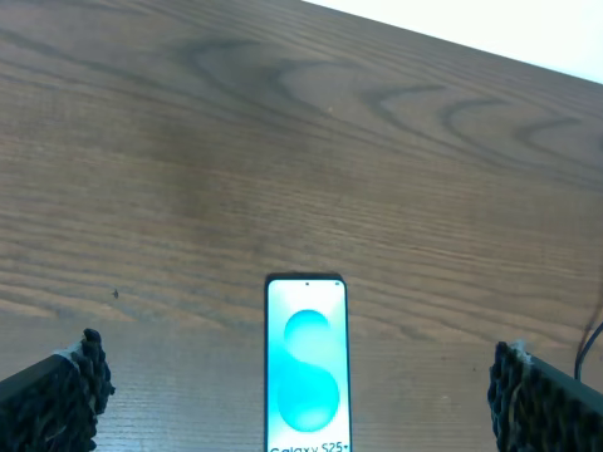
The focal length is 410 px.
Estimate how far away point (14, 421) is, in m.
0.069
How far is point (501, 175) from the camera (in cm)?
46.8
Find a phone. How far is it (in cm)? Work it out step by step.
Position in the image: (307, 369)
Opposite edges: (265, 362), (348, 362)
Size in pixels = 348 − 265 = 83 px
True size ≈ 7.3 cm
Distance = focal length × true size ÷ size in pixels = 410 × 7.3 ÷ 83 = 36.1 cm
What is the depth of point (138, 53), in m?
0.381
